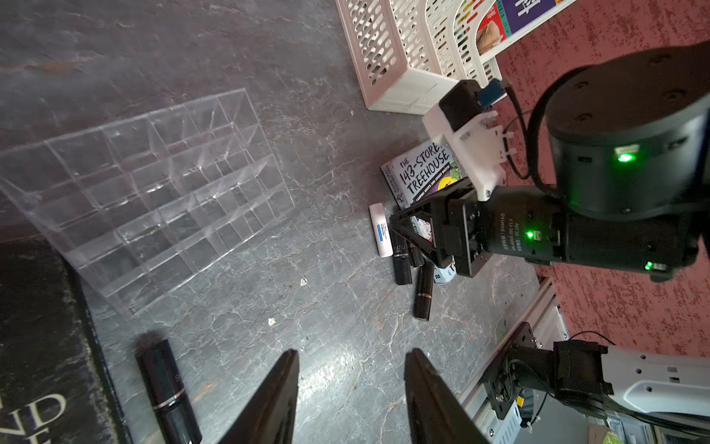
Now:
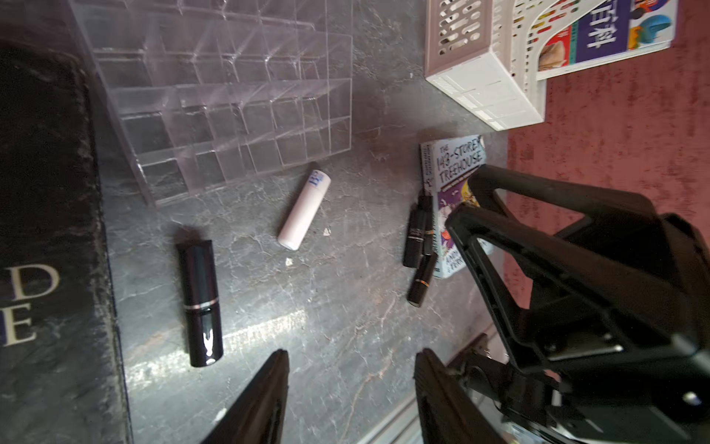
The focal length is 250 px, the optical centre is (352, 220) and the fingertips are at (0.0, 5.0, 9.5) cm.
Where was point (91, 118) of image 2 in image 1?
[70, 271]
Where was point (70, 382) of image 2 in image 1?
out of view
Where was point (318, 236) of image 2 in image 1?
[296, 288]
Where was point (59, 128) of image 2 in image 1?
[47, 288]
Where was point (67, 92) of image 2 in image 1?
[48, 260]
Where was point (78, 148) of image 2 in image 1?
[63, 297]
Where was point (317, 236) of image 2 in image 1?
[294, 288]
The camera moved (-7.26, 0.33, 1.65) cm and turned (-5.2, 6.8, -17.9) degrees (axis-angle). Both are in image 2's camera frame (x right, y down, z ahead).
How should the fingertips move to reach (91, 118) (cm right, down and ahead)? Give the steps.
Match in image 1: (70, 271)
Lens distortion: small
Without the rotation = (70, 271) rotated by (5.2, -6.8, 17.9) degrees = (-8, 146)
Shift in x = -8 - 91 = -99 px
Pixels from centre = -8 - 352 = -360 px
Depth = (focal length * move right - pixels from centre * move ahead) / shift = (250 * (-7.26) - (-360) * 1.65) / (-99) = (-1815 - (-594)) / (-99) = -1221 / (-99) = 12.3 cm
Right of the camera ≈ -12.9 cm
Down from the camera ≈ -4.8 cm
Offset = (right, down, depth) - fingertips = (-12.9, -4.8, 12.3) - (0.0, 5.0, 9.5) = (-12.9, -9.8, 2.8) cm
Is that point where the fingertips would close? no
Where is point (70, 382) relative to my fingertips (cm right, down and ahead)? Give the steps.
Match in image 1: out of view, so can't triangulate
Estimated depth ≈ 11.9 cm
Right of the camera ≈ -13.5 cm
Down from the camera ≈ 7.2 cm
Offset = (right, down, depth) - fingertips = (-13.5, 7.2, 11.9) - (0.0, 5.0, 9.5) = (-13.5, 2.2, 2.4) cm
Is that point where the fingertips would close? no
